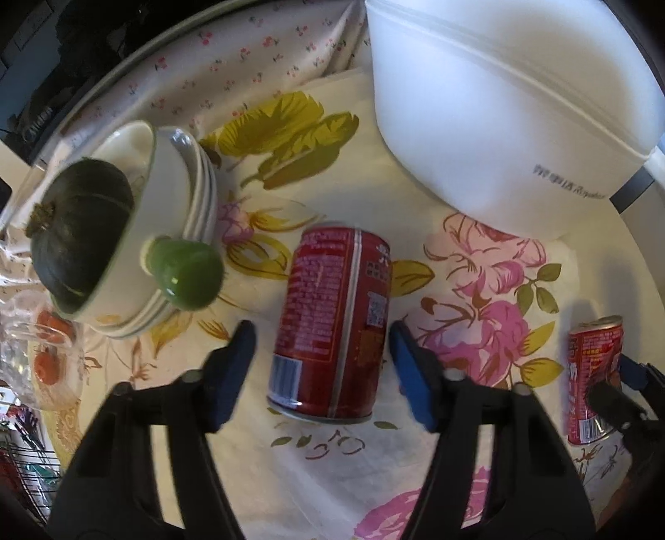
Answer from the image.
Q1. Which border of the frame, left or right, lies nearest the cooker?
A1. right

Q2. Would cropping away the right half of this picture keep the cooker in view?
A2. no

